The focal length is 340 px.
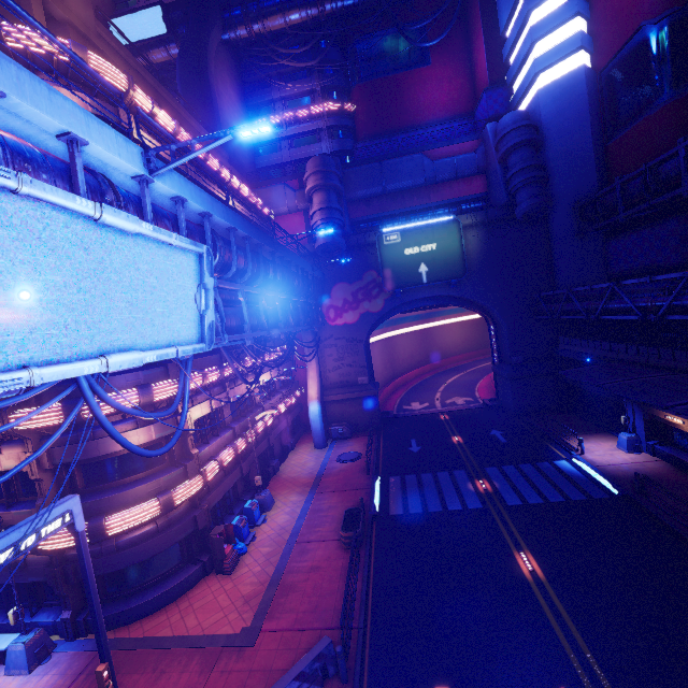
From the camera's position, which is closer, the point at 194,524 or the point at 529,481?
the point at 194,524

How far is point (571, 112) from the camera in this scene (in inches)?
1081

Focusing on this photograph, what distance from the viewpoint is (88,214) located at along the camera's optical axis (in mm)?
6117

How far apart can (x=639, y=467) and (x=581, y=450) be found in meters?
2.98

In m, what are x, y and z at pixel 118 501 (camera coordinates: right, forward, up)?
(-9.08, 13.88, -6.35)

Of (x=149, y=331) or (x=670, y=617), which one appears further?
(x=670, y=617)

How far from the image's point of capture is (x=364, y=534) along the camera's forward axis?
17.4 metres

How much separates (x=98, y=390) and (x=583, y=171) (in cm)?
3494

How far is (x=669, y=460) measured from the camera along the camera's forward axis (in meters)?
19.5

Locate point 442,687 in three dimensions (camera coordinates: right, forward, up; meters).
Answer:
(2.87, 10.03, -10.02)

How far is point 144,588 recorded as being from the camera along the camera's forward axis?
1469 centimetres

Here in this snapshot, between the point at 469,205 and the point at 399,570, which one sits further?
the point at 469,205

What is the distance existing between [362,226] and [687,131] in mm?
23503

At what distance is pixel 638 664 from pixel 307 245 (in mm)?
31818

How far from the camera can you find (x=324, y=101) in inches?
1597

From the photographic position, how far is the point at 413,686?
401 inches

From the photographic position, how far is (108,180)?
7832mm

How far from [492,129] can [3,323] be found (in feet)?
119

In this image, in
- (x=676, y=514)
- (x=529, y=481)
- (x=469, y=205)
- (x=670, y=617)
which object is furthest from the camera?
(x=469, y=205)

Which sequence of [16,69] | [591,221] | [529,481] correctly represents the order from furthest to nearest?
[591,221] > [529,481] > [16,69]

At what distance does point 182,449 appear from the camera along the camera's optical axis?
645 inches

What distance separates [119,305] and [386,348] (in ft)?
147

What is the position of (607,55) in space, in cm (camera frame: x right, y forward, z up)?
(1911, 2491, 2090)
